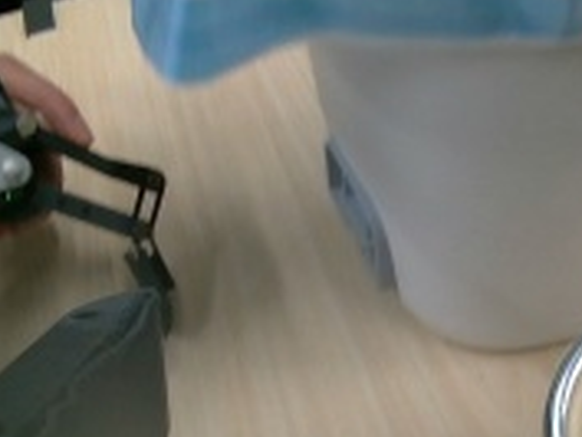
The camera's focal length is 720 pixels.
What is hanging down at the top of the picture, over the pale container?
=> It is a light blue plastic bag or liner.
Quick one: depth of the spot at pixel [514, 195]? Measure in metres. A rough figure will do. Digits only.
=> 0.22
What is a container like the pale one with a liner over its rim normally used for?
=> Holding rubbish
Does the spot at pixel [221, 218] fall at a range of less than 0.2 meters from the camera? True or false?
=> false
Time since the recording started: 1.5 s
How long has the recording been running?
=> 1.5 seconds
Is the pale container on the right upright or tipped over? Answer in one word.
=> Upright
For my depth test, please say which of the spot at pixel [445, 100] and the spot at pixel [271, 336] is the farther object.
=> spot at pixel [271, 336]
Is the bin at pixel [531, 169] further away from the camera than the spot at pixel [241, 274]? True or false?
=> false
